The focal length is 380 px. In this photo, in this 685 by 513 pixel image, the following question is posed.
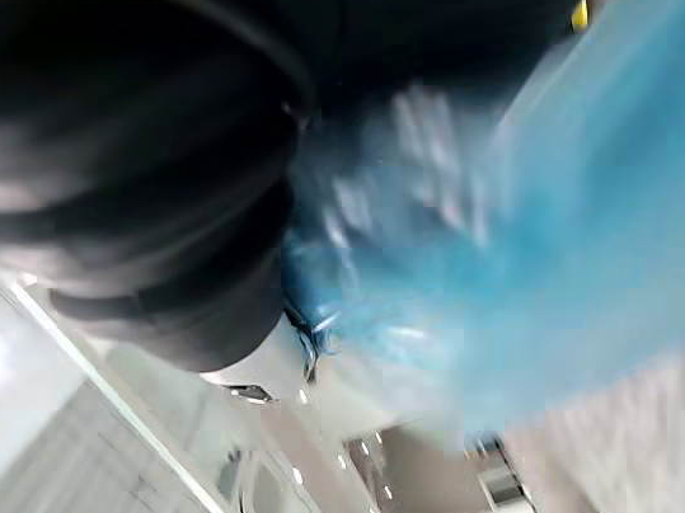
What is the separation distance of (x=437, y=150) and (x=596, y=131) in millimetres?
31

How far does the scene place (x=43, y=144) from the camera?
0.138ft

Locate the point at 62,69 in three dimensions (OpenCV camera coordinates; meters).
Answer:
(-0.029, -0.019, 0.040)

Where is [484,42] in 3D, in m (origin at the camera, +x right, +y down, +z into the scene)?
(0.023, -0.035, 0.066)

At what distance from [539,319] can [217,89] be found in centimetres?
9.3

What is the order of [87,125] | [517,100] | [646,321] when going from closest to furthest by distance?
[87,125] < [517,100] < [646,321]

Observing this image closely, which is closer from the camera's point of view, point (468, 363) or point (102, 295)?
point (102, 295)

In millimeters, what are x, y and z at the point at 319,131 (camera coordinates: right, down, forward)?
(-4, -22, 71)

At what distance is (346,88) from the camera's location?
2.70 inches

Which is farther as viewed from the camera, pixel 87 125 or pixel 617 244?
pixel 617 244

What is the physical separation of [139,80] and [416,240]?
0.061m

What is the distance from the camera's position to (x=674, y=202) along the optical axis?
8.4cm

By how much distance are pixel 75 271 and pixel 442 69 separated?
0.065m

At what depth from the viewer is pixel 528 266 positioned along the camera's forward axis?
0.092 m

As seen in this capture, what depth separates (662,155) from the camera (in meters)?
0.080

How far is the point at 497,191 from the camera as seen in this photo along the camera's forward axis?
82 millimetres

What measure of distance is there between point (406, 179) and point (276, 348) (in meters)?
0.049

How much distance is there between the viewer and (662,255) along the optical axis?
0.092 metres

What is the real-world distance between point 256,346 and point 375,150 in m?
0.049

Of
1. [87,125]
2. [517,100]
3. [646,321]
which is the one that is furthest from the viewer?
[646,321]

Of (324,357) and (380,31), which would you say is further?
(324,357)

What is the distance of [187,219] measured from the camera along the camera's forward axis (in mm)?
48

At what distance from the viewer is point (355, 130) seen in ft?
0.233
